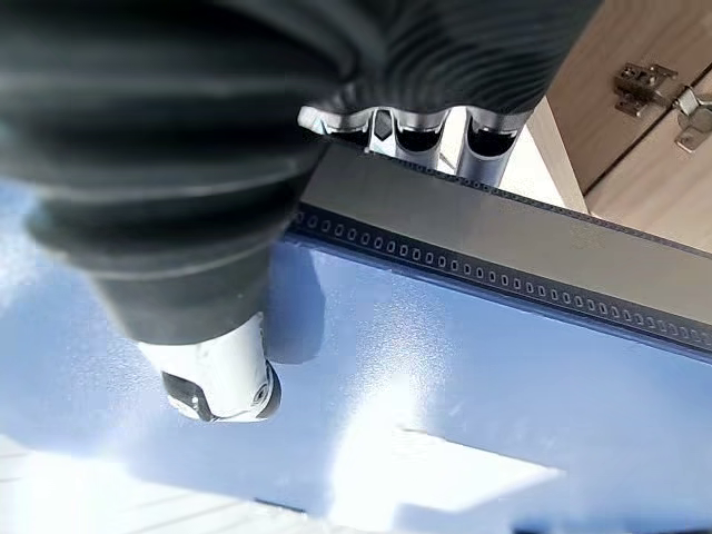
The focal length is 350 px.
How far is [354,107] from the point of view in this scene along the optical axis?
91mm

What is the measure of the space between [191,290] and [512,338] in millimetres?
86

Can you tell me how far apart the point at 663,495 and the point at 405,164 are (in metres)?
0.203

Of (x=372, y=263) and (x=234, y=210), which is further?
(x=372, y=263)

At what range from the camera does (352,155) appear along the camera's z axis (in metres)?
0.106

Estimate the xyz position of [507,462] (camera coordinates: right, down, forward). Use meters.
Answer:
(0.075, 0.079, 0.155)

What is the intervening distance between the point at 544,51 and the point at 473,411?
0.364 ft

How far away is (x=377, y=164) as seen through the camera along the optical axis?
0.107 metres

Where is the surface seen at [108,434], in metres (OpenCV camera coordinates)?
(-0.114, 0.075, 0.175)

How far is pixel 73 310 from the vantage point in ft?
0.366

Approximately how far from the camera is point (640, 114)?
1.095 ft

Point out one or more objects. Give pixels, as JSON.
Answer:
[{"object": "blue cover", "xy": [445, 379]}]

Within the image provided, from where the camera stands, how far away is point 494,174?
146mm

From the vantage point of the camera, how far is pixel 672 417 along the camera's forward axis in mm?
120

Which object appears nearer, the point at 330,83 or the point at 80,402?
the point at 330,83

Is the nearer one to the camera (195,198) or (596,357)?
(195,198)

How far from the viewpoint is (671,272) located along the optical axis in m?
0.111

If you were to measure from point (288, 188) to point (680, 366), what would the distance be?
12.2cm
